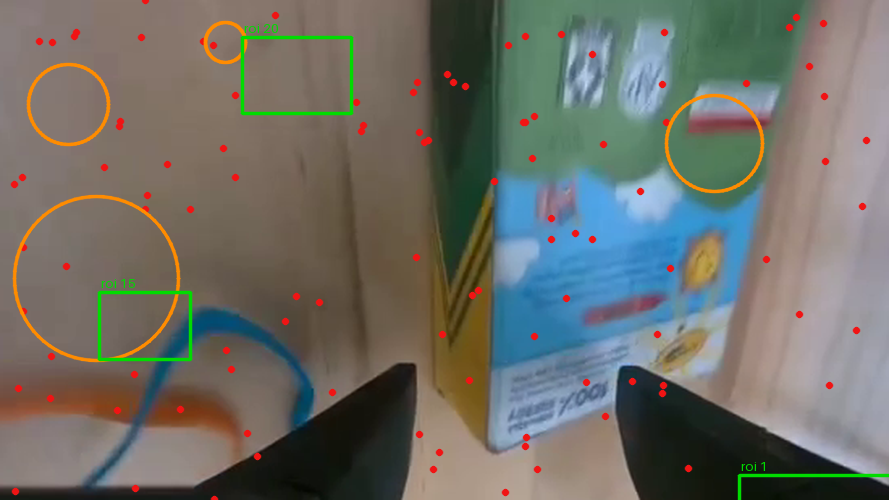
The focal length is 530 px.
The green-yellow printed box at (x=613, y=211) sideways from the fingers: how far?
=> Right 15mm.
